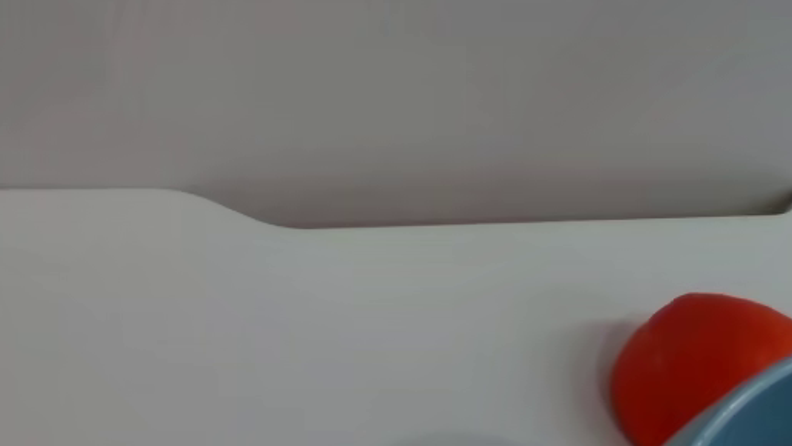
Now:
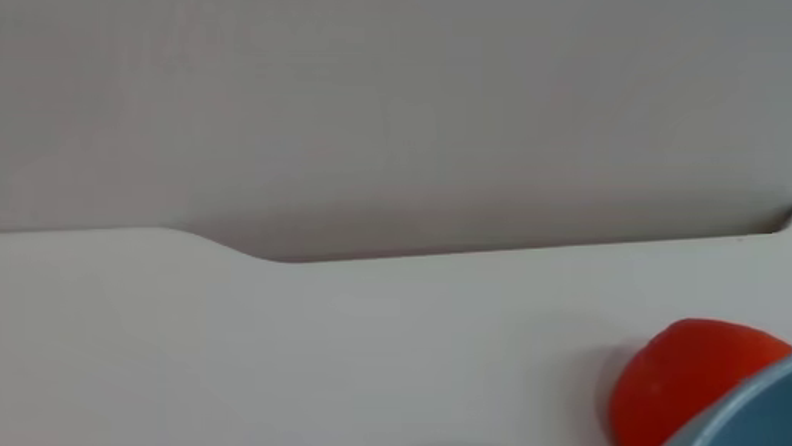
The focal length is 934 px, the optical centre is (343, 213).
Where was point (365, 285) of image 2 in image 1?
[368, 253]
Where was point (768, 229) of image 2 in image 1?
[772, 211]
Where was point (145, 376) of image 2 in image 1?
[146, 336]
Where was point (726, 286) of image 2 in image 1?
[730, 266]
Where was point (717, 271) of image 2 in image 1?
[721, 250]
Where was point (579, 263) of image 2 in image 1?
[583, 238]
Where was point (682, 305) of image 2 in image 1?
[685, 278]
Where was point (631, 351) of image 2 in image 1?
[634, 325]
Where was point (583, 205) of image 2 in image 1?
[588, 181]
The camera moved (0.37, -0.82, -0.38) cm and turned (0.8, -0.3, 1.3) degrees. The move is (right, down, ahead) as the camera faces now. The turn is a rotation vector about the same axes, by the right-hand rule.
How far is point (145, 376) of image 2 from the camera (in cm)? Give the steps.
Same point in image 1: (146, 336)
Lens distortion: small
Without the rotation = (146, 336) rotated by (-0.8, 0.3, -1.3) degrees = (154, 354)
Parallax in y = 354 - 376 = -22 px
Pixels from centre = 354 - 213 = 141 px
Depth = (focal length · move down - pixels from centre · move ahead) / parallax = (934 · (-0.82) - 141 · (-0.38)) / (-22) = (-765.88 - (-53.58)) / (-22) = -712.3 / (-22) = 32.4 cm
